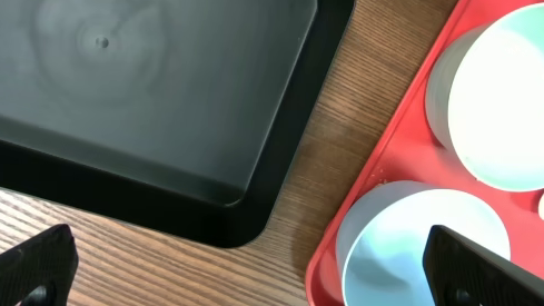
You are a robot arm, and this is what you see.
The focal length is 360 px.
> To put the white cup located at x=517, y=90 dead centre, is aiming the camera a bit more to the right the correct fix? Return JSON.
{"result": "yes"}
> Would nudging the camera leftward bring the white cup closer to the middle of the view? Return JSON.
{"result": "no"}
